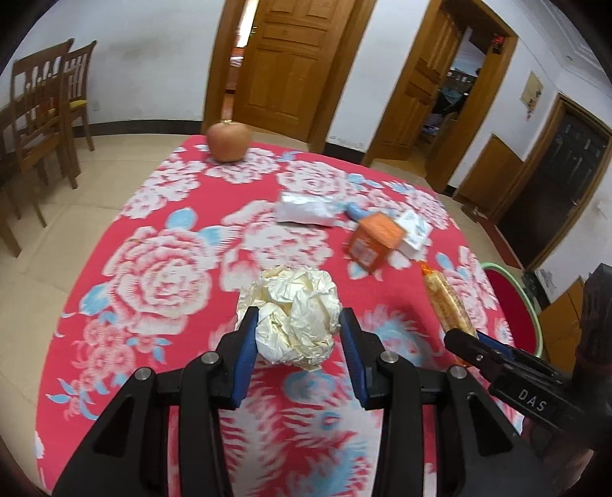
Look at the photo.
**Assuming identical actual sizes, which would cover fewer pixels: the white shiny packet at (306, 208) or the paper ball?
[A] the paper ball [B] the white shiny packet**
[B]

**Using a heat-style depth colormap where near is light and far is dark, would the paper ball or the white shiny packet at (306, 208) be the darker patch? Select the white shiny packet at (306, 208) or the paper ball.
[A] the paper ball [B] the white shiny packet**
[B]

